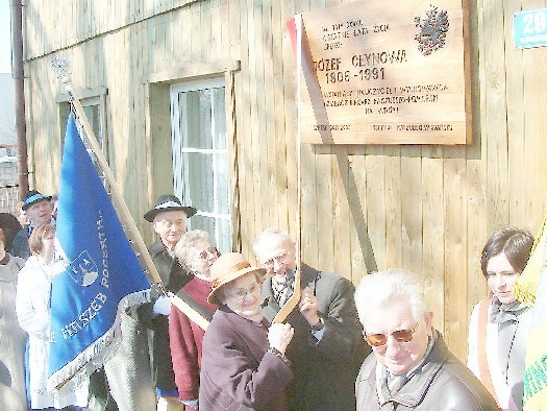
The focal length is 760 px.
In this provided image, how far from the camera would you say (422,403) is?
241cm

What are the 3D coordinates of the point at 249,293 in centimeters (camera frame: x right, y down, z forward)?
(-11, 40, 348)

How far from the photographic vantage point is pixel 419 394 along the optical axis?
2425 mm

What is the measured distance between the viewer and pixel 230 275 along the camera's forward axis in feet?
11.4

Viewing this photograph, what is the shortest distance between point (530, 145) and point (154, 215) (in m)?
2.58

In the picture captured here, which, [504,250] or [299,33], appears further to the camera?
[299,33]

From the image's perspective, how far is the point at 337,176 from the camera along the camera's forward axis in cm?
433

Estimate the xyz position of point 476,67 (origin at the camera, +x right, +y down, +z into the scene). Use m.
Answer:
(0.93, -0.63, 3.47)

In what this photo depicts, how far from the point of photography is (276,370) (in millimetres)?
3195

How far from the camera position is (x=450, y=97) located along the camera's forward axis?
353cm

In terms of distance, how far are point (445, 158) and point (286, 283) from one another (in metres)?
1.00

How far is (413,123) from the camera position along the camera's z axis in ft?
12.2

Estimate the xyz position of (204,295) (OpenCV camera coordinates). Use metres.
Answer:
(-0.37, 0.49, 4.16)

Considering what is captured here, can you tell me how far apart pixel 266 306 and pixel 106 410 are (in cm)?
181

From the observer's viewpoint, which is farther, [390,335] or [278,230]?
[278,230]

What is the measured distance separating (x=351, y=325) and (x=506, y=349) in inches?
36.4

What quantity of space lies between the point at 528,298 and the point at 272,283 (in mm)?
1568

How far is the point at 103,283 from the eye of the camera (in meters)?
4.20

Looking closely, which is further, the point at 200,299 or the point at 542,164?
the point at 200,299

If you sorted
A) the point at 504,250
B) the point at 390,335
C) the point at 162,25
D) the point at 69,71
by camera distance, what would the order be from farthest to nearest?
the point at 162,25
the point at 69,71
the point at 504,250
the point at 390,335

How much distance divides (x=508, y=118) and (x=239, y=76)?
7.23 feet

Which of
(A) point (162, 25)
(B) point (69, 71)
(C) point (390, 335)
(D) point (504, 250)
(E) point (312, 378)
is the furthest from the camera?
(A) point (162, 25)

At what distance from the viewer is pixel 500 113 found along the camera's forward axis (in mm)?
3396
